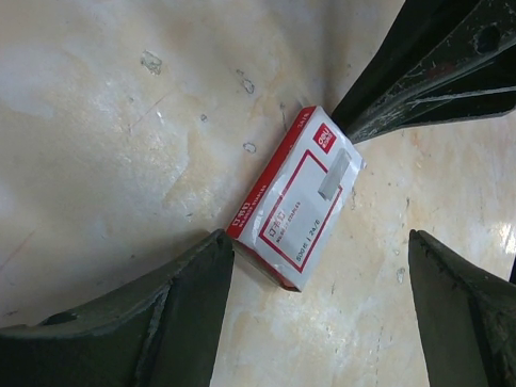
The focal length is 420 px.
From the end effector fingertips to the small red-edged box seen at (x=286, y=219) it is 2cm.
